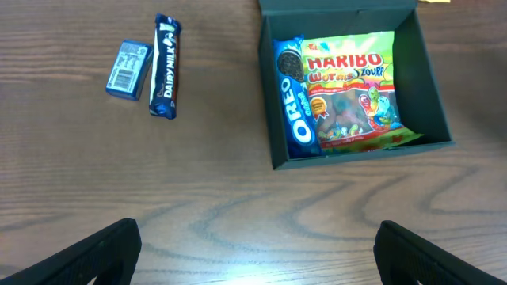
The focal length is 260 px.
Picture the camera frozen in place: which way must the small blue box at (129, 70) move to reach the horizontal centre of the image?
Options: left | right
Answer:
right
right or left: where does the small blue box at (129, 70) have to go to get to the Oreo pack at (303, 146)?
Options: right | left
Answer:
right
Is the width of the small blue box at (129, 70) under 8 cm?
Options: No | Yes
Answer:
Yes
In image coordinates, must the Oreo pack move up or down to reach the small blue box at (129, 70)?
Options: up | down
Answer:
up
